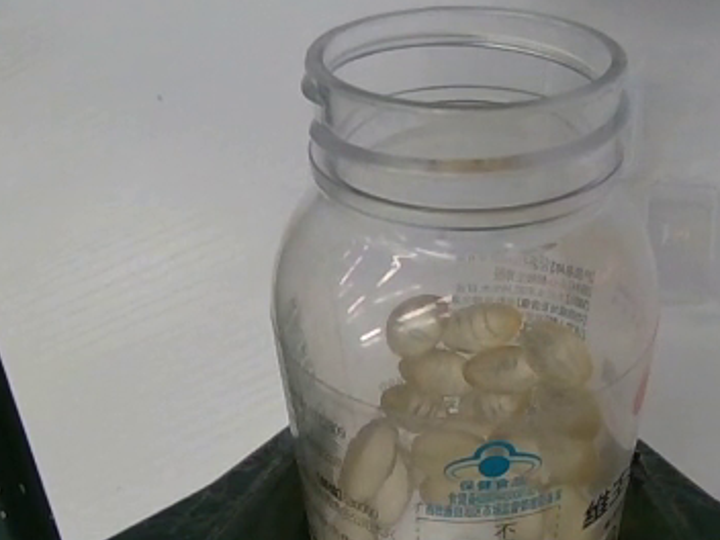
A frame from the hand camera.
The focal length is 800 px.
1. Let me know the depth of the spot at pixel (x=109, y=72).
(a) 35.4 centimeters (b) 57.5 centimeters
(a) 35.4 centimeters
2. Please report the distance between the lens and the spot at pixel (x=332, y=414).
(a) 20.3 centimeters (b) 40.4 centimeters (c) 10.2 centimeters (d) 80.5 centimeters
(c) 10.2 centimeters
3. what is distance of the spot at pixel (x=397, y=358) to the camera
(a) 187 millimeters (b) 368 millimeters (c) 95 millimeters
(c) 95 millimeters
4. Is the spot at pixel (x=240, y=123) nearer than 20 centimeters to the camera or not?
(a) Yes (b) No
(b) No
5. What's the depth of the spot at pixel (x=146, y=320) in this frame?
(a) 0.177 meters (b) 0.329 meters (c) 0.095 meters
(b) 0.329 meters
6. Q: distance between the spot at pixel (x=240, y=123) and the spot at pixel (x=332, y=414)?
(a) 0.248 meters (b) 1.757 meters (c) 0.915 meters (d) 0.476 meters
(a) 0.248 meters
